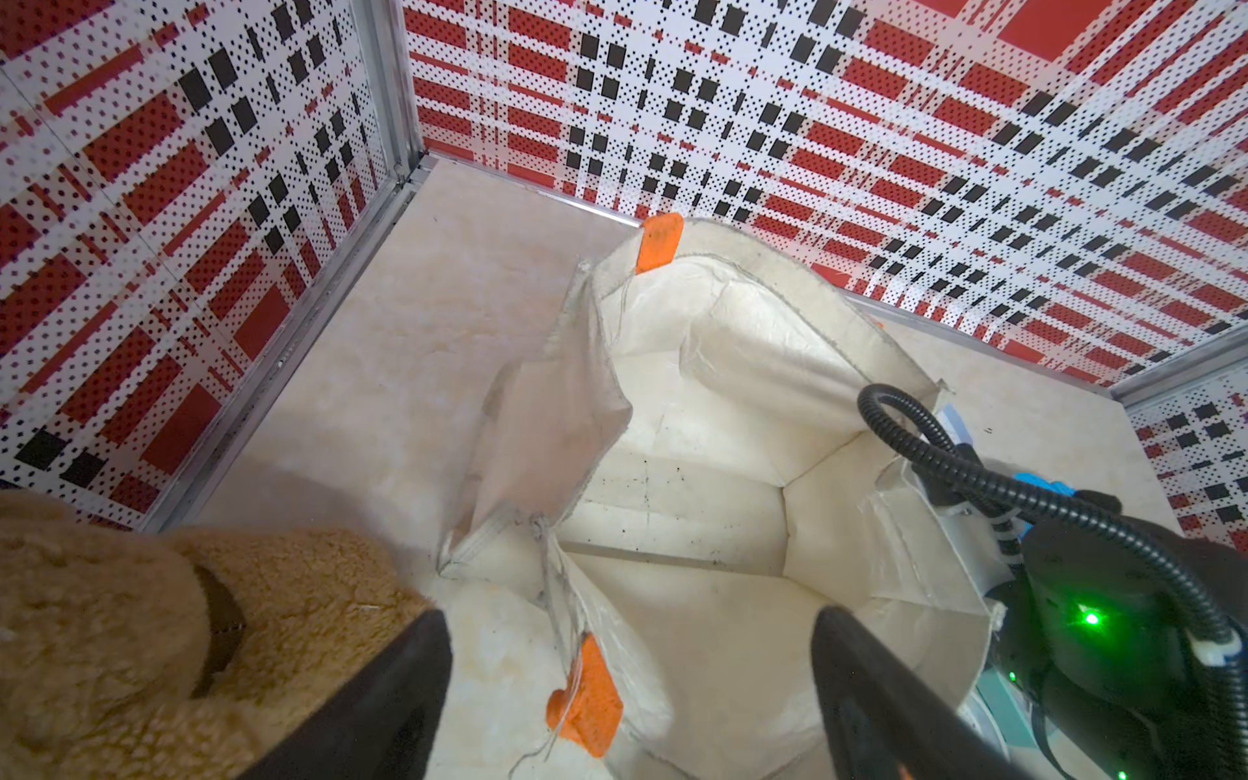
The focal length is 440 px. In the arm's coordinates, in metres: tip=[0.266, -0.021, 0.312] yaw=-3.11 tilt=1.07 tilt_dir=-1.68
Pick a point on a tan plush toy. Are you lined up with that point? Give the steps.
Tan plush toy: pixel (135, 642)
Spot straight below the gripper: (536, 678)
Gap right in the image ≈ -0.162 m
Gap up in the image ≈ 0.005 m
Image right, in the arm's axes = (cos(yaw), sin(yaw)) = (cos(-3.11), sin(-3.11)) = (-1.000, -0.032)
Image up, in the arm's axes = (-sin(yaw), cos(yaw)) = (0.032, -1.000)
Move = gap right × image right + gap up × image up = -0.162 × (-1.000, -0.032) + 0.005 × (0.032, -1.000) = (0.162, 0.000) m
Target = tip + move = (0.266, -0.021) + (0.162, 0.000) = (0.428, -0.021) m
Distance to move = √(0.162² + 0.000²) = 0.162 m
Lined up (within 0.02 m)? 0.162 ≥ 0.02, so no
